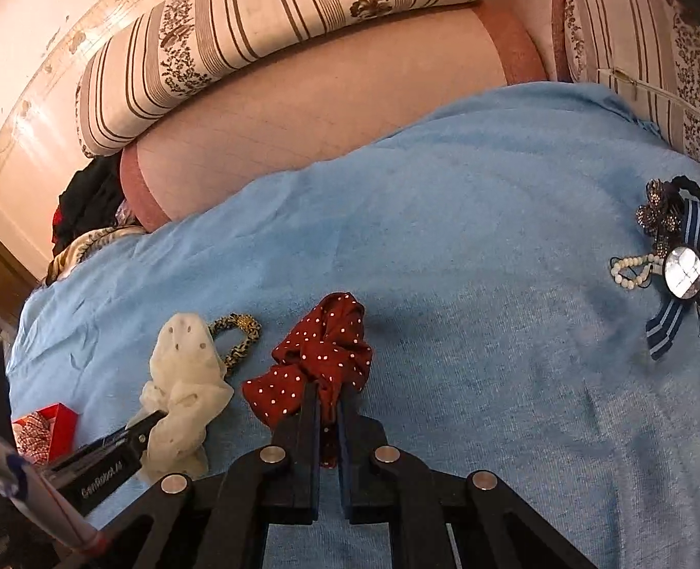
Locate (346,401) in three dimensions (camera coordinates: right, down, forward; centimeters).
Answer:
(-0.1, 3.8, 9.9)

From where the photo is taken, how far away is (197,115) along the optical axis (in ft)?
1.341

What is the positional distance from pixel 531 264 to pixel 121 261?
604 mm

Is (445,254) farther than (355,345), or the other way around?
(445,254)

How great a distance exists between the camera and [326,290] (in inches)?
9.37

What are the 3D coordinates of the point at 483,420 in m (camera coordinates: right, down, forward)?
(0.071, 0.069, 0.145)

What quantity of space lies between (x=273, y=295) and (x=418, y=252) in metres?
0.120

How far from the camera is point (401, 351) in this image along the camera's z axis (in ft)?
0.617

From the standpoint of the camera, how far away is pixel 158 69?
32.5 cm

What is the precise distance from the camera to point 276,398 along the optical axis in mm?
112

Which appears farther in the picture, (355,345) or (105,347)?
(105,347)

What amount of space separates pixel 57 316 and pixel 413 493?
71.6 cm

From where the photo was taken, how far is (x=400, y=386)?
17.4cm

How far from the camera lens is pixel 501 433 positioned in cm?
13.6

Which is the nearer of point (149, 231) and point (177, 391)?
point (177, 391)

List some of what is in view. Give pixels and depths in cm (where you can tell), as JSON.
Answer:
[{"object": "red white-dotted scrunchie", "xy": [320, 358], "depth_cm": 11.8}, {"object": "leopard-print hair tie", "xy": [240, 335]}, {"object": "blue striped bow", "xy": [667, 328]}]

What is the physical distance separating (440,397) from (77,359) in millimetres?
467

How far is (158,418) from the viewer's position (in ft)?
0.549
